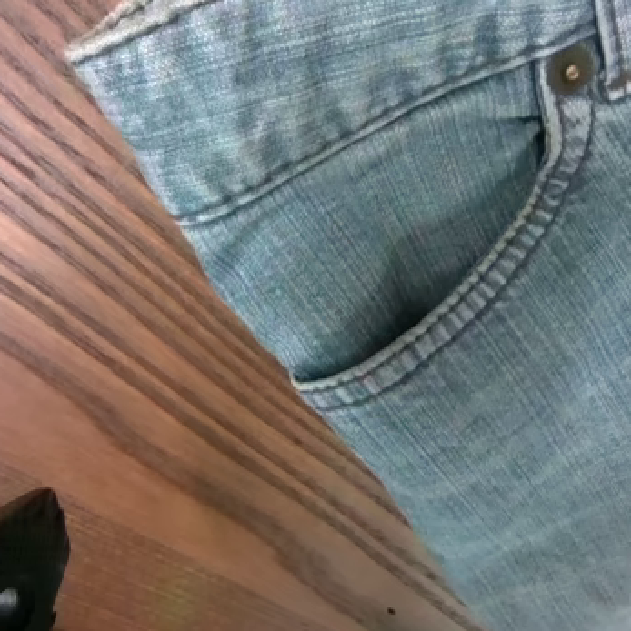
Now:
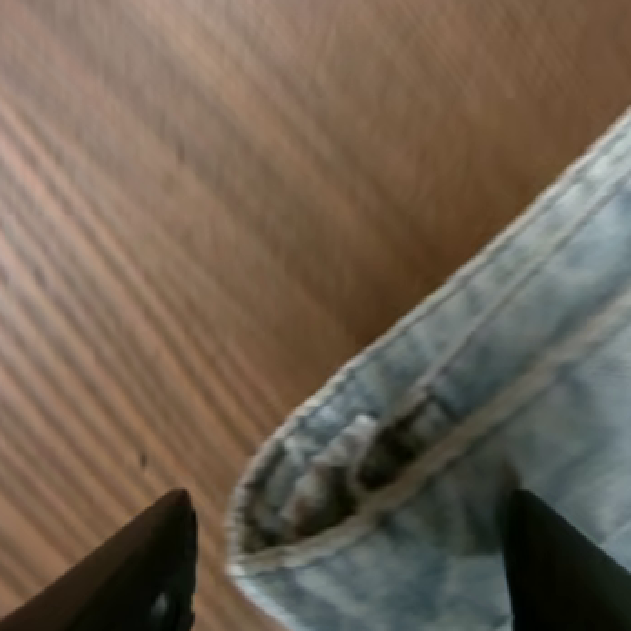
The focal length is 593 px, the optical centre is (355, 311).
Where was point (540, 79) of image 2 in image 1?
out of view
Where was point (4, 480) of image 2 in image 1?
[8, 203]
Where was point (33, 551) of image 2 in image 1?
[59, 279]
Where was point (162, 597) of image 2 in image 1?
on the gripper
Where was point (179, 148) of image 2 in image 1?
out of view
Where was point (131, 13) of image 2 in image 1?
out of view
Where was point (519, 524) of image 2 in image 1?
on the gripper
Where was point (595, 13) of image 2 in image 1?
out of view
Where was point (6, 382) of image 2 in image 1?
out of view
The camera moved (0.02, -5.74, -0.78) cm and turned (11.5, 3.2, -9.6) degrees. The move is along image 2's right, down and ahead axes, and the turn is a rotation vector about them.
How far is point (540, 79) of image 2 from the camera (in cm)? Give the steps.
In image 1: out of view, so can't triangulate
Depth by eye ~ 13.3 cm
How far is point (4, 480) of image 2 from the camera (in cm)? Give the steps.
In image 1: (8, 203)
Lens distortion: small
With the camera's turn undone = (8, 203) rotated by (-11.5, -3.2, 9.6) degrees = (-15, 262)
Parallax in y = 262 - 480 = -218 px
Pixels from centre = 262 - 311 = -49 px
Depth = (focal length * move down - pixels from centre * move ahead) / parallax = (593 * (-5.74) - (-49) * (-0.78)) / (-218) = (-3403.82 - 38.22) / (-218) = -3442.04 / (-218) = 15.8 cm
